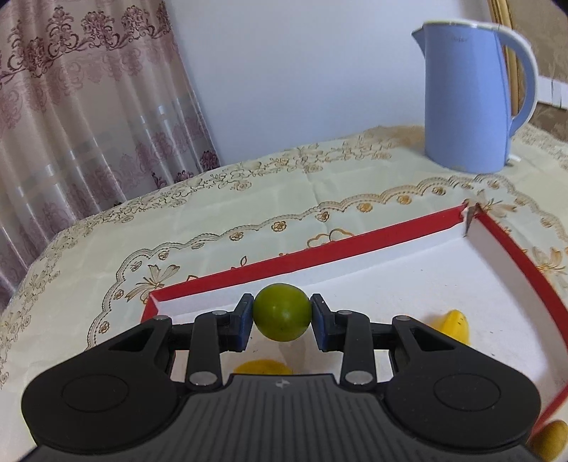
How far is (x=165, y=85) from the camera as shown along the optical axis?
95.4cm

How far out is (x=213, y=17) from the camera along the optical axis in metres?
0.803

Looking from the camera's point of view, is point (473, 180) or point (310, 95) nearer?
point (473, 180)

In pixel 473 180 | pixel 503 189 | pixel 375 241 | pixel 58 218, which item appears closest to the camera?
pixel 375 241

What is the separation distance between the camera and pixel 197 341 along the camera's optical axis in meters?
0.077

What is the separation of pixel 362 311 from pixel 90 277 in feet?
1.268

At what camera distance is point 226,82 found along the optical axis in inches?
39.17

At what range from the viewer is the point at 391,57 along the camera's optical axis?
2.533 feet

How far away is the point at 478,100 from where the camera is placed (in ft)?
0.843

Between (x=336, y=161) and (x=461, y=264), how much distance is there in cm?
28.5

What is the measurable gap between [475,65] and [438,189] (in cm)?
19.2

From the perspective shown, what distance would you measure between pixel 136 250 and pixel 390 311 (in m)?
0.346

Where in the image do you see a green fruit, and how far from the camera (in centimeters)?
(282, 312), 12.5 centimeters

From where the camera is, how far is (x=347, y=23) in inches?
28.72

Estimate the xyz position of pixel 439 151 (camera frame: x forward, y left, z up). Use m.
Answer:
(0.345, -0.242, 0.130)

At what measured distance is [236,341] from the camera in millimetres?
95

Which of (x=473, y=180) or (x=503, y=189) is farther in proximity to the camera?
(x=473, y=180)

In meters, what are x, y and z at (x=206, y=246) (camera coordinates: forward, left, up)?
(0.318, 0.093, -0.012)
